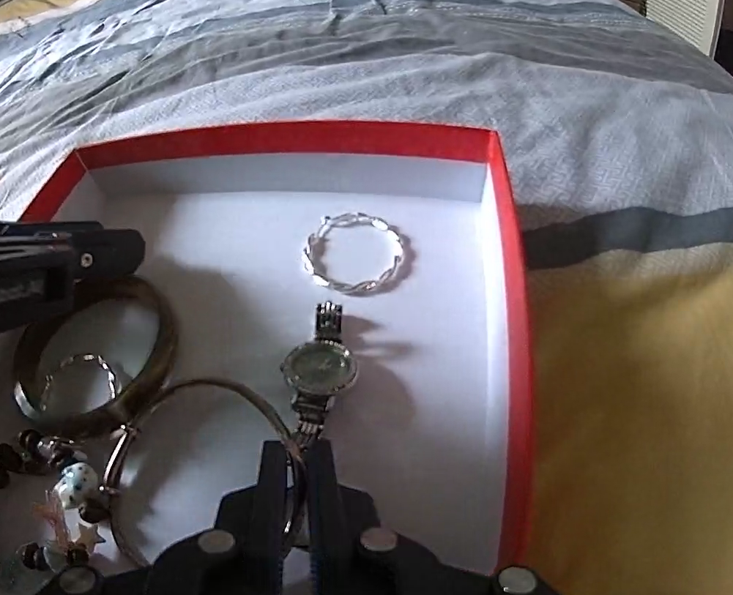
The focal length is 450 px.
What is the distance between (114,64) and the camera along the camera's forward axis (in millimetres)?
407

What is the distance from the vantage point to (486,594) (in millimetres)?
64

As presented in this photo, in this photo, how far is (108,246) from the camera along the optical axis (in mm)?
148

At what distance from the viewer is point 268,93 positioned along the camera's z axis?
0.269 metres

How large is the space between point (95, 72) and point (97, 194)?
317 millimetres

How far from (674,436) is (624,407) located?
0.022 metres

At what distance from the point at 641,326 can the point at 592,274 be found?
0.028 meters

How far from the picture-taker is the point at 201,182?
0.666 ft

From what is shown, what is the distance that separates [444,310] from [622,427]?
7.5 cm

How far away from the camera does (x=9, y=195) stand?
24.6cm

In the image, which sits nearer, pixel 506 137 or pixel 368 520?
pixel 368 520

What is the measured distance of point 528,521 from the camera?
8.2 centimetres

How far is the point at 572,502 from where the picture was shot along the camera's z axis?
0.112 meters

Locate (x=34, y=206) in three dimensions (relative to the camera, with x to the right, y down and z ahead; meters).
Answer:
(-0.153, -0.047, 0.166)

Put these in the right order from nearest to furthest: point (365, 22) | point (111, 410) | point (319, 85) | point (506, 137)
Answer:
point (111, 410), point (506, 137), point (319, 85), point (365, 22)

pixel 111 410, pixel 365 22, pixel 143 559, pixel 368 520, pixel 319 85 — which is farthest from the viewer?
pixel 365 22

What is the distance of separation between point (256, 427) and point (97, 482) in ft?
0.194

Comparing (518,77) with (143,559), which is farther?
(518,77)

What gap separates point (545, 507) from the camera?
0.369 feet

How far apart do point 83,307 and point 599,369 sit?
20.6 centimetres

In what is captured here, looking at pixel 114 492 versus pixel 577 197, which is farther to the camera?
pixel 577 197

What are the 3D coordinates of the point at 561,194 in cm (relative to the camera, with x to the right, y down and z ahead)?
(9.1, -4.8, 19.0)

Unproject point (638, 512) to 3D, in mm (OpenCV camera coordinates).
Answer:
(85, 61, 106)
